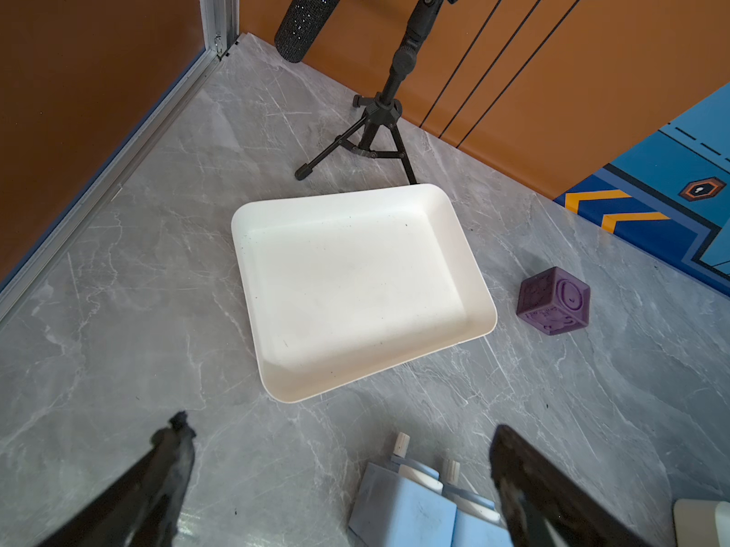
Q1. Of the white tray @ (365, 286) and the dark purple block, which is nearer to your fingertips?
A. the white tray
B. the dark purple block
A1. A

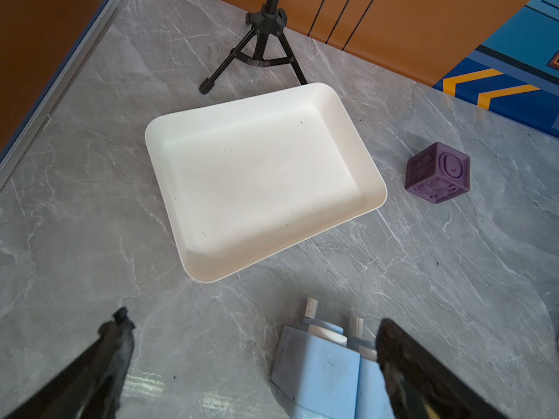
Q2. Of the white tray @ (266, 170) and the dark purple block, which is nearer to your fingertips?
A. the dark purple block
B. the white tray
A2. B

